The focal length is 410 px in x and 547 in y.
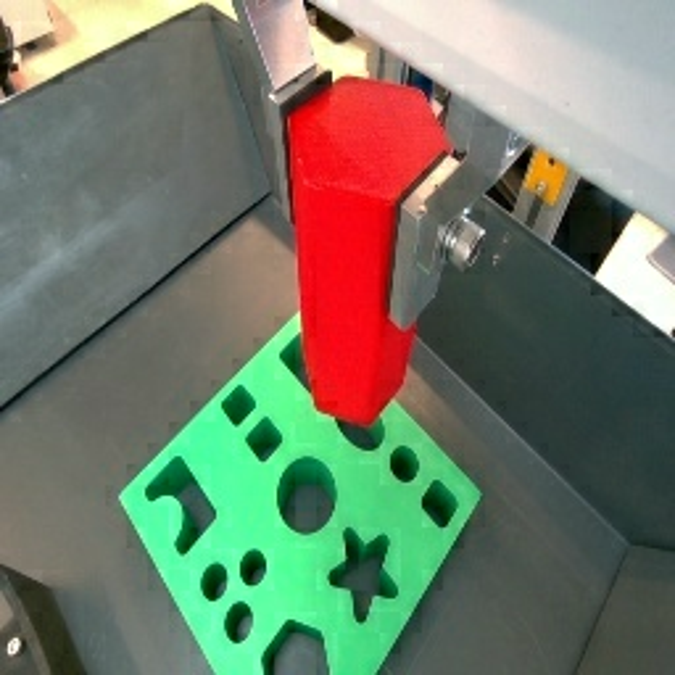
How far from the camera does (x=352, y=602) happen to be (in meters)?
0.33

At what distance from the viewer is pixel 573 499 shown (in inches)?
16.23

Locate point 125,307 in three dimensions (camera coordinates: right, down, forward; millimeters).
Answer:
(-254, -28, 508)

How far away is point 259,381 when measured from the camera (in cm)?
41.4

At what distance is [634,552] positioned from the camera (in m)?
0.38

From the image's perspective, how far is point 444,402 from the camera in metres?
0.46

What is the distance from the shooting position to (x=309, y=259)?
0.430 feet

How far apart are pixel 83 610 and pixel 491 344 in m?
0.43

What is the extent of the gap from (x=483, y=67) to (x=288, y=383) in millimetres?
351

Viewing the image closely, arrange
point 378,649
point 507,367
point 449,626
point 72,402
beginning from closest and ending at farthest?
point 378,649, point 449,626, point 507,367, point 72,402

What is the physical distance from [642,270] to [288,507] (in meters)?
0.52

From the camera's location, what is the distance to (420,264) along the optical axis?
4.55 inches

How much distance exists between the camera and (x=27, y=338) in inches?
18.05

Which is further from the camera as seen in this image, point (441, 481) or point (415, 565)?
point (441, 481)

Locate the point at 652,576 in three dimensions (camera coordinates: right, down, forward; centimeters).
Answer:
(28.2, 15.7, 35.6)

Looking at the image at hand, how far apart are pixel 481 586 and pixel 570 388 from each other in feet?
0.53

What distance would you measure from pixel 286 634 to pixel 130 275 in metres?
0.36

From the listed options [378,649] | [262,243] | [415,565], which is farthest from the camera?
[262,243]

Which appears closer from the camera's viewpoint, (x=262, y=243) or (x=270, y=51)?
(x=270, y=51)

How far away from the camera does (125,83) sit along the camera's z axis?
0.50 metres

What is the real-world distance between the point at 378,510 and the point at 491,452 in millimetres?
152

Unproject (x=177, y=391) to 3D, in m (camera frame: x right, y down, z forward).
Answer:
(-0.171, 0.046, 0.463)

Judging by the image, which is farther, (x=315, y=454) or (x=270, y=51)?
(x=315, y=454)
